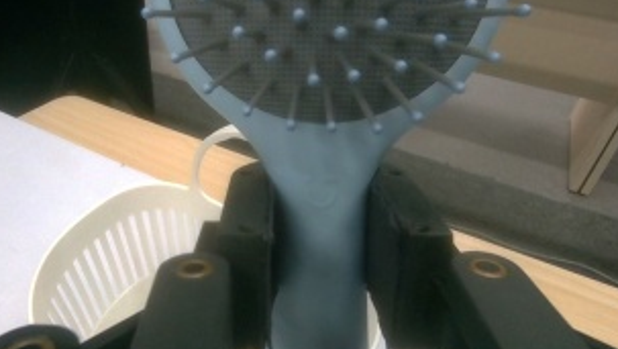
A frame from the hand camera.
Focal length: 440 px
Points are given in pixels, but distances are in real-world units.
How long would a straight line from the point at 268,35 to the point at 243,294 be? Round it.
About 2 in.
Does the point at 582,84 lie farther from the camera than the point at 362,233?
Yes.
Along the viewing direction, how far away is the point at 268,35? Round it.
About 3 in.
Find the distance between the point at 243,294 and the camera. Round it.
About 3 in.
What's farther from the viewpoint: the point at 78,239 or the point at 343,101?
The point at 78,239.
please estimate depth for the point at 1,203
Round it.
About 15 in.
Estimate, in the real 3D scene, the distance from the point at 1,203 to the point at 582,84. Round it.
About 59 in.
